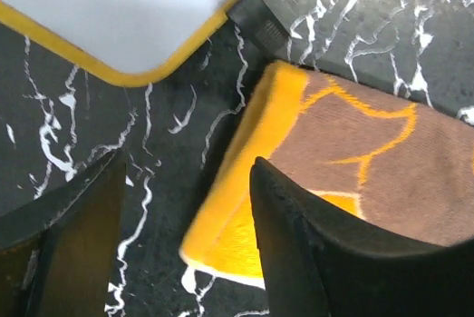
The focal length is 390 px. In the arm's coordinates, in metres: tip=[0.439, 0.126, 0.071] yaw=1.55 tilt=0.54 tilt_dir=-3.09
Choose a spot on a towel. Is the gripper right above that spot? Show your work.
Towel: pixel (391, 159)
Where the gripper would land: (192, 115)
Error right in the picture ≈ 0.098 m
Error up in the picture ≈ -0.019 m
Picture right, in the arm's axes = (cos(yaw), sin(yaw)) = (cos(1.55), sin(1.55)) = (0.021, 1.000)
Picture up, in the arm's axes = (-sin(yaw), cos(yaw)) = (-1.000, 0.021)
Move = error right * picture right + error up * picture up = 0.098 * (0.021, 1.000) + (-0.019) * (-1.000, 0.021) = (0.021, 0.098) m
Target = tip + move = (0.439, 0.126) + (0.021, 0.098) = (0.460, 0.224) m
Length of the move = sqrt(0.021^2 + 0.098^2) = 0.100 m
Lined up (within 0.02 m)? 0.100 >= 0.02, so no
